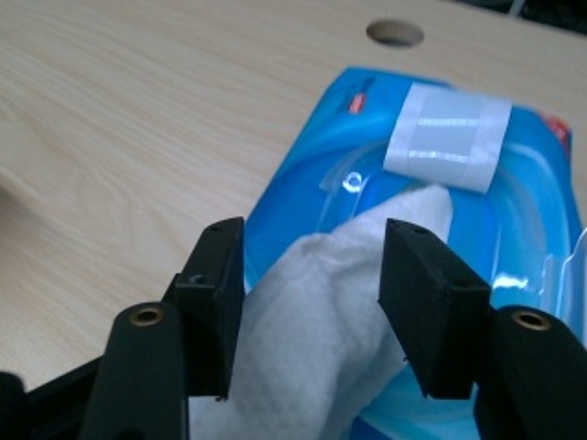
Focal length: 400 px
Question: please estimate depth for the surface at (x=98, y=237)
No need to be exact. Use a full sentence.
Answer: The surface at (x=98, y=237) appears at a camera distance of 21 centimetres.

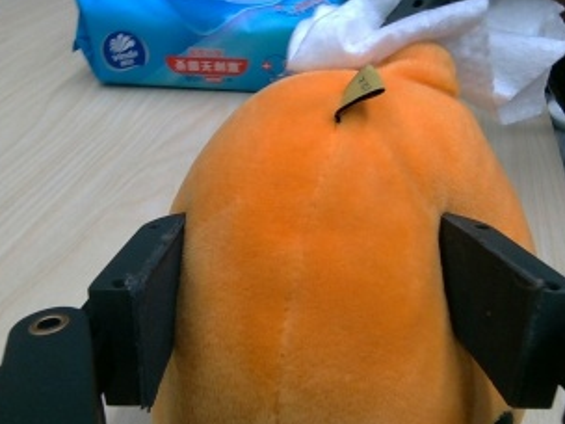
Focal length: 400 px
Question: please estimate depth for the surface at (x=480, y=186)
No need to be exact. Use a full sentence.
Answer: The surface at (x=480, y=186) appears at a camera distance of 10 centimetres.

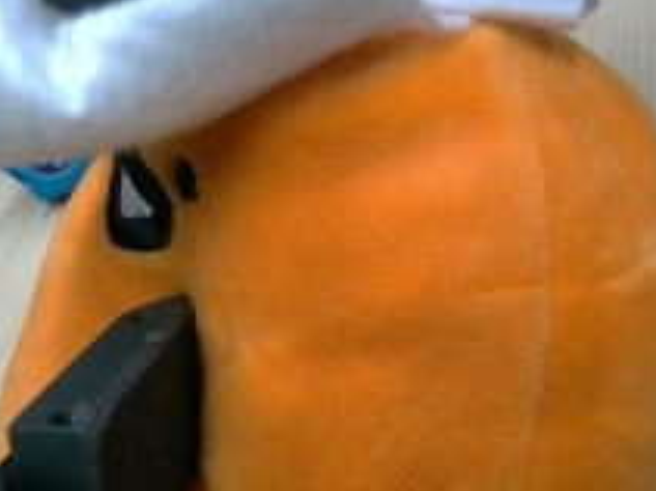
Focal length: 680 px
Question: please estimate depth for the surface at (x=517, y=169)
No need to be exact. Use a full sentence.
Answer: The surface at (x=517, y=169) appears at a camera distance of 7 centimetres.

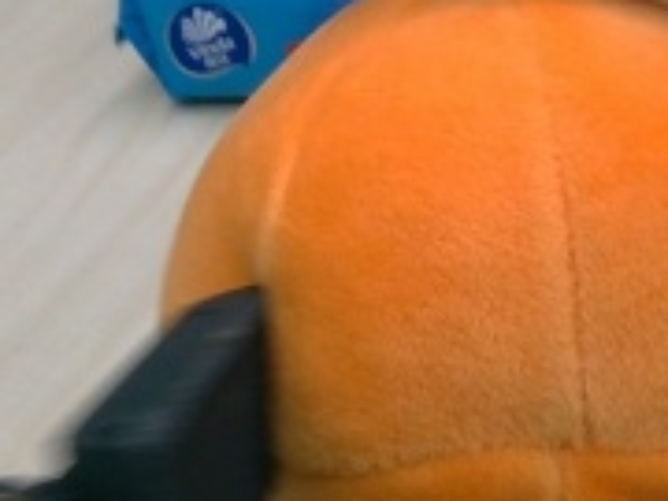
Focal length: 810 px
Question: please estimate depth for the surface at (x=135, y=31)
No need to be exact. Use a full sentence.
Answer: The surface at (x=135, y=31) appears at a camera distance of 33 centimetres.

